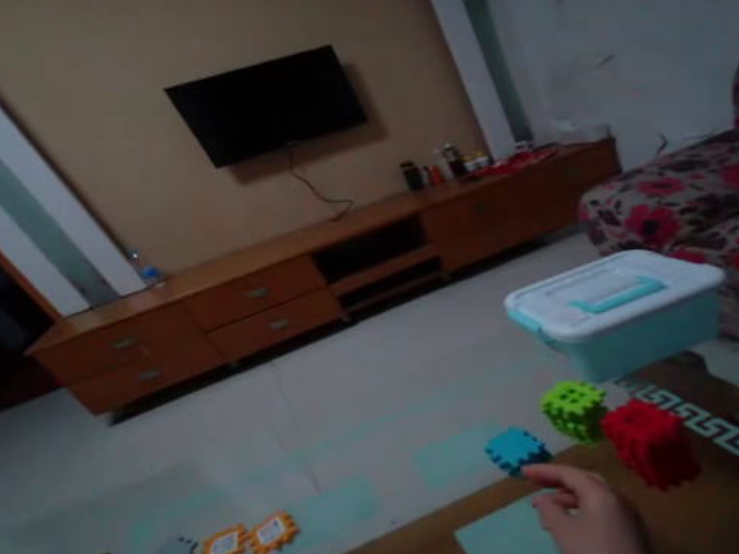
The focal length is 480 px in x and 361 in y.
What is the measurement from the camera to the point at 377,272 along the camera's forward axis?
203.2 centimetres

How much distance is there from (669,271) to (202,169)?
1876 mm

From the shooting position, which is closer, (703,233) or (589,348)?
(589,348)

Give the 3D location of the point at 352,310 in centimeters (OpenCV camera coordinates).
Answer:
(-7.0, 19.1, 210.8)

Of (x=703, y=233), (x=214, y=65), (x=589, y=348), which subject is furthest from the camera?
(x=214, y=65)

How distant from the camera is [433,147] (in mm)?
2341

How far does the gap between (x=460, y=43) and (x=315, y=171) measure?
104.3cm

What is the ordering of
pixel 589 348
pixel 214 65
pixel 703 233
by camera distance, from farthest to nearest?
1. pixel 214 65
2. pixel 703 233
3. pixel 589 348

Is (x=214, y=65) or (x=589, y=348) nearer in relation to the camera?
(x=589, y=348)

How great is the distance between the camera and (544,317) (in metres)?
0.632

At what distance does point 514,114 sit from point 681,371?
2.207 meters

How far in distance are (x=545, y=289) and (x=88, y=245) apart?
6.472 feet

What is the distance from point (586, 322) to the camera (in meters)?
0.593

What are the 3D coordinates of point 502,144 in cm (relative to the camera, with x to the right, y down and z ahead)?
(70.5, -92.9, 251.0)

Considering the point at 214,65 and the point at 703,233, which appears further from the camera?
the point at 214,65

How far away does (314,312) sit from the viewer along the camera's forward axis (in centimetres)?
202.2

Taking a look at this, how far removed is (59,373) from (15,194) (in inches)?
35.70

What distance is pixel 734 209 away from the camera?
107.9 centimetres

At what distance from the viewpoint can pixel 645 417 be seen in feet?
1.467

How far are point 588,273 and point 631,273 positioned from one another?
0.065 m

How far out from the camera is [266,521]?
60.3 cm

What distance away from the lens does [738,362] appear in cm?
111.3

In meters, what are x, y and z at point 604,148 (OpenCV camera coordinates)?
(1.116, -0.810, 2.239)
